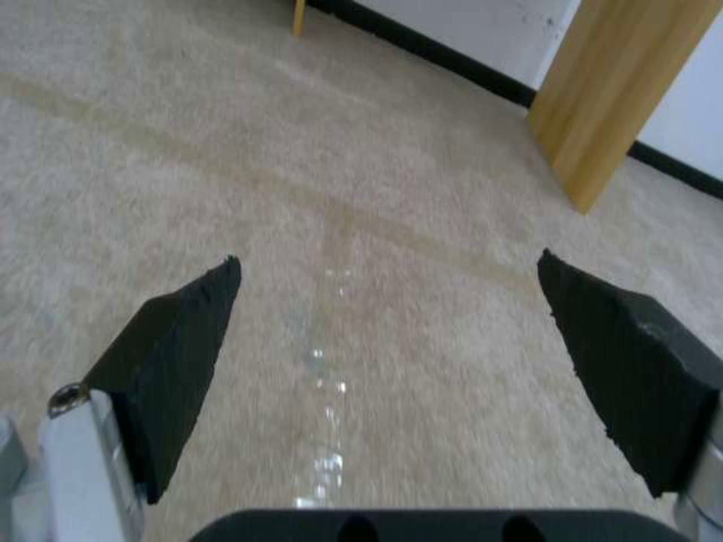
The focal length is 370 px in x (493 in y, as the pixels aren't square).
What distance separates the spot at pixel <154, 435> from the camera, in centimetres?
7.2

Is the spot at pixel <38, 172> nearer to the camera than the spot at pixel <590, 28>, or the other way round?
spot at pixel <38, 172>

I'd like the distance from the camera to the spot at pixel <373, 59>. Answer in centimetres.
100.4

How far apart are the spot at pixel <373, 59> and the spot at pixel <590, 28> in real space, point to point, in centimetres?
55.6

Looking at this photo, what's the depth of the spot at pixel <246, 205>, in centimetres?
50.5

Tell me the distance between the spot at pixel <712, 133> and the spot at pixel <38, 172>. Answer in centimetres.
180.6

